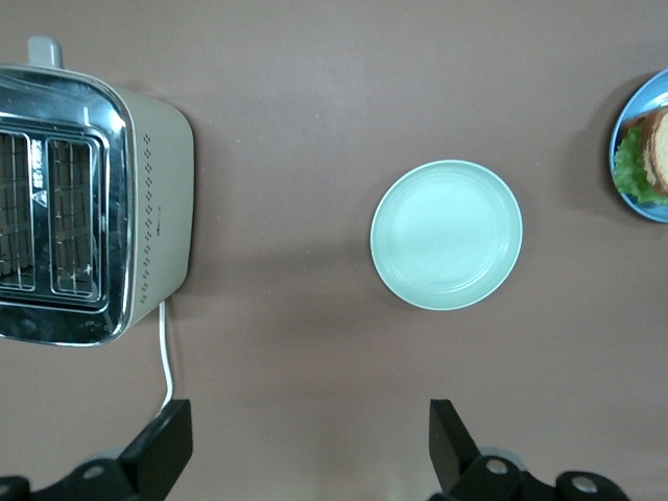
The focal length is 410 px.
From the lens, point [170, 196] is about 42.0 cm away.
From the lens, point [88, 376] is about 58.4 cm away.
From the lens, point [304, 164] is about 52.5 cm away.
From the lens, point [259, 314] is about 56.9 cm away.
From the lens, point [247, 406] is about 60.0 cm away.
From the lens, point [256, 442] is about 61.3 cm away.
